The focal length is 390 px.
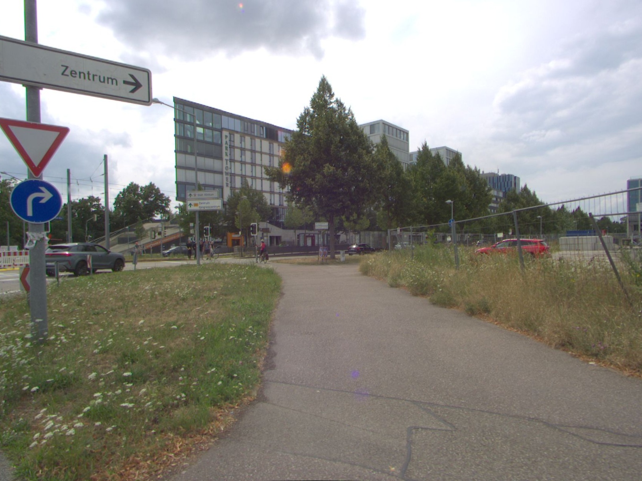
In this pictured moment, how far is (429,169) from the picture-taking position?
47.6 m

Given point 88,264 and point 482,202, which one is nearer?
point 88,264

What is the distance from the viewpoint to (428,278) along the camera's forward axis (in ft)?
33.7

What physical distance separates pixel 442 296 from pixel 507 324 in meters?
2.12

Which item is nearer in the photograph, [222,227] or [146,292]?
[146,292]

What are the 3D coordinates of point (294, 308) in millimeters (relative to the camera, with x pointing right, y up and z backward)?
(-603, -1497, -8903)

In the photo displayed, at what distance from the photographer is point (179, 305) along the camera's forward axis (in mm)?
8463

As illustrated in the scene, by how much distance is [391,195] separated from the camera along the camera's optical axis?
4088cm

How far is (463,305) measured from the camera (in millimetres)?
7853

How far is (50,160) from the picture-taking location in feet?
18.1

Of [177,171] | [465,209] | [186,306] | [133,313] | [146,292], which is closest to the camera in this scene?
[133,313]

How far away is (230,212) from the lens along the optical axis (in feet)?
230

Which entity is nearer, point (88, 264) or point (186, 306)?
point (186, 306)

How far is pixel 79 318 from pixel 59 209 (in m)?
1.83

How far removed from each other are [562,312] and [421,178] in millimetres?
44209

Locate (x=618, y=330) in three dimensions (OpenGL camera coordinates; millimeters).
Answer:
(3595, -1049, -4803)

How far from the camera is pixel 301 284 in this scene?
46.2ft

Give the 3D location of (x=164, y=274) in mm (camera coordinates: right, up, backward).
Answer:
(-7067, -1471, -17682)

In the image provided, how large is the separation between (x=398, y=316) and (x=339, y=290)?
4.70 meters

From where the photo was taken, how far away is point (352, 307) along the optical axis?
8885 mm

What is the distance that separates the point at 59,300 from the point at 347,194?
23518 mm

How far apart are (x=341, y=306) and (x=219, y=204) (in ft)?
59.1

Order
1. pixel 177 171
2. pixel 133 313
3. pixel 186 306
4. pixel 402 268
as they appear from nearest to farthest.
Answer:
pixel 133 313, pixel 186 306, pixel 402 268, pixel 177 171
